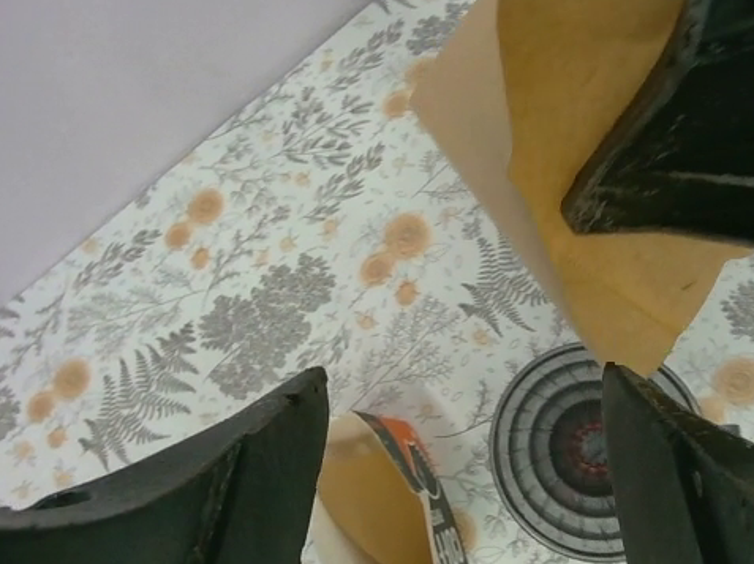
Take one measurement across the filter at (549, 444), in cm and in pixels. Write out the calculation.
True size ≈ 9.4 cm
Endpoints: (539, 358), (562, 554)
Apparent size = √((562 - 539)² + (554 - 358)²) = 197 px
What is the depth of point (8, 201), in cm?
56.6
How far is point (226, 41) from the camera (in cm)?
59.0
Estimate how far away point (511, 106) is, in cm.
15.2
